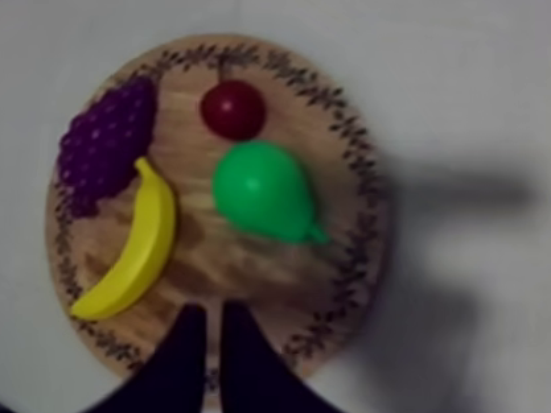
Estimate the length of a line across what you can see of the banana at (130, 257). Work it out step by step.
Physical span ≈ 12.4 cm
Edges: (103, 319), (165, 181)
Apparent span = √((165 − 103)² + (319 − 181)²) = 151 px
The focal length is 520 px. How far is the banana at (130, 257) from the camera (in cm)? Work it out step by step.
Distance = focal length × physical span ÷ apparent span = 520 × 12.4 ÷ 151 = 42.7 cm
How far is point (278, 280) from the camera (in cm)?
38.4
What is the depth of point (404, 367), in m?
0.35
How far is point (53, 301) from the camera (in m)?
0.47
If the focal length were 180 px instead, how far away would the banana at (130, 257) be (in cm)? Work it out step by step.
Distance = focal length × physical span ÷ apparent span = 180 × 12.4 ÷ 151 = 14.8 cm
